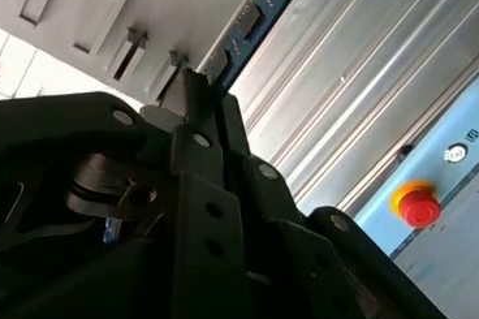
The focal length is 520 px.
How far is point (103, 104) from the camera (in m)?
0.12
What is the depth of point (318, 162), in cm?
44.2
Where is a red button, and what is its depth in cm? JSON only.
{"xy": [421, 208], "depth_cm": 39.4}
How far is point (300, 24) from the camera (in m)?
0.38
